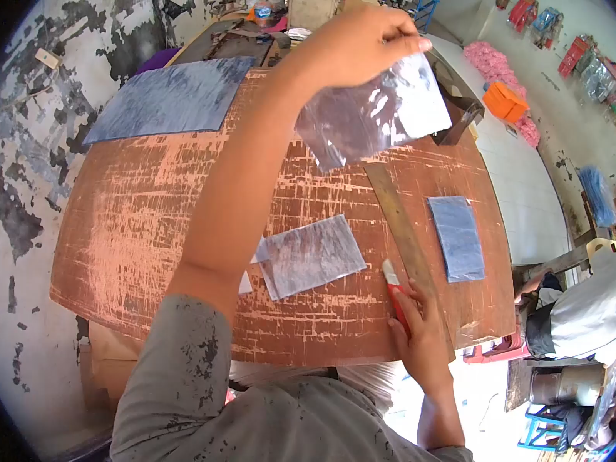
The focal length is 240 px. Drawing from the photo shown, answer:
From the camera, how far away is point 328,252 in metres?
0.407

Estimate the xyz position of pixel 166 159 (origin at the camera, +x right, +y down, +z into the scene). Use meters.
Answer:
(-0.332, -0.164, 0.464)

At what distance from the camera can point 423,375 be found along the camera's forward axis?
0.278 meters

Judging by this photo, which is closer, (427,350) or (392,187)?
(427,350)

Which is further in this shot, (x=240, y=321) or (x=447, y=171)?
(x=447, y=171)

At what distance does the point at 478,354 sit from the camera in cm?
95.5

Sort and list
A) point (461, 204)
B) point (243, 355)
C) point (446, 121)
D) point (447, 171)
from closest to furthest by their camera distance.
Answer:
point (446, 121) < point (243, 355) < point (461, 204) < point (447, 171)

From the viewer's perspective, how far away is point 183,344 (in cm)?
18.2

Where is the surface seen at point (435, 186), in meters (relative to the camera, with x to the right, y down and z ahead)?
(0.288, -0.102, 0.476)

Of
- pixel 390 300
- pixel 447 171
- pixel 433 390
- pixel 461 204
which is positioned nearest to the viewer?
pixel 433 390

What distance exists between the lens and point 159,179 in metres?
0.444

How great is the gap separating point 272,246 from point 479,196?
0.504 m

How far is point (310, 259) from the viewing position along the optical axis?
40.4cm

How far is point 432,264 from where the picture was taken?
411 millimetres

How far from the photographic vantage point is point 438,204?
44.0 cm

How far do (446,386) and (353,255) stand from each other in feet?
0.938

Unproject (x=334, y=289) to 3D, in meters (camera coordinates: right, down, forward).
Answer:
(0.044, 0.098, 0.391)

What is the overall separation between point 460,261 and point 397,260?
140 millimetres

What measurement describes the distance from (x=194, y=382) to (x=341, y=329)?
260mm

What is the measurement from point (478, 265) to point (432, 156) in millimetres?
282

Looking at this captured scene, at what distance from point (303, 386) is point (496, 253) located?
1.684 feet

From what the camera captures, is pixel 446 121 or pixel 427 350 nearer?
pixel 446 121

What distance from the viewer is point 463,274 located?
396 millimetres
